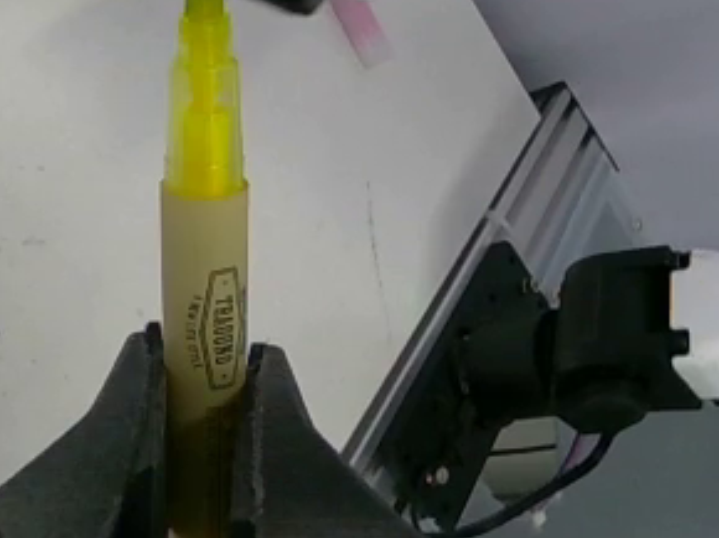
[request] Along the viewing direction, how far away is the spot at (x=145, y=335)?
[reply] 14.6 cm.
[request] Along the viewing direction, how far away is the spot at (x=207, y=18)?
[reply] 10.9 cm.
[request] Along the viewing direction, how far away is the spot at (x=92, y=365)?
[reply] 42.3 cm.
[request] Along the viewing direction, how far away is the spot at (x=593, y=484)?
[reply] 70.9 cm.
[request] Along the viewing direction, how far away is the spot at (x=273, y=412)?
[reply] 11.2 cm.
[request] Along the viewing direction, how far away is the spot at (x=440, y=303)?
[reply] 62.0 cm.
